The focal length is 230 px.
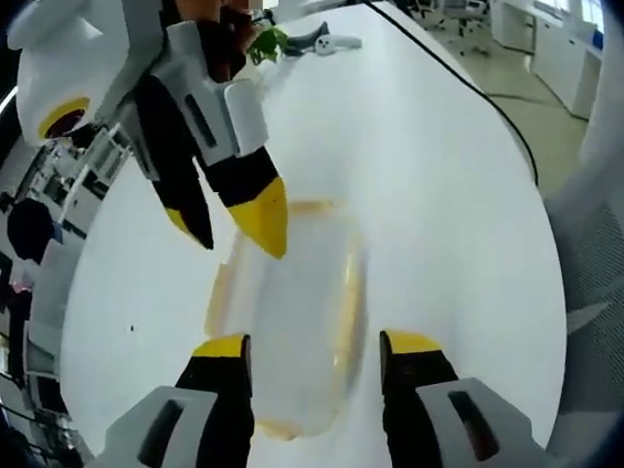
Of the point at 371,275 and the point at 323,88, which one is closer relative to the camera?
the point at 371,275

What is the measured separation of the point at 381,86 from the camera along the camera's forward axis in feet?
1.178

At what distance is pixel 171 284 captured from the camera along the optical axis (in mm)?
297

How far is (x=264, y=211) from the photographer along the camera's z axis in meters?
0.104

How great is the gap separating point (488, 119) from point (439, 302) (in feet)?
0.956

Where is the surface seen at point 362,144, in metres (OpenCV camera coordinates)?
(0.070, -0.123, 0.300)

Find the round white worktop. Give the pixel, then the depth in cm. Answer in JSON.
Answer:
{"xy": [442, 181], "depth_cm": 23.6}

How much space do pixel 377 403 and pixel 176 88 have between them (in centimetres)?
25.1

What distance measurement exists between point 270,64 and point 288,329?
29.92 inches

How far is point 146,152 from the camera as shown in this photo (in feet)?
0.373

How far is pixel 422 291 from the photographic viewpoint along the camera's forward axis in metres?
0.193

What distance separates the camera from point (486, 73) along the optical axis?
140.2cm

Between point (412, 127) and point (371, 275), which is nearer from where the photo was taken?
point (371, 275)

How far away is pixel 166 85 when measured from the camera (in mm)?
70

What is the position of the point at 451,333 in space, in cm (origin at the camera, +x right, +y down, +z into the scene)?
(12.2, 8.9, 16.6)

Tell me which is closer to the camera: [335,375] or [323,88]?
[335,375]

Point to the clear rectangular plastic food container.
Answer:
(287, 323)

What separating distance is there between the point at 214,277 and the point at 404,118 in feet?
1.141

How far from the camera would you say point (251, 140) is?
0.084m
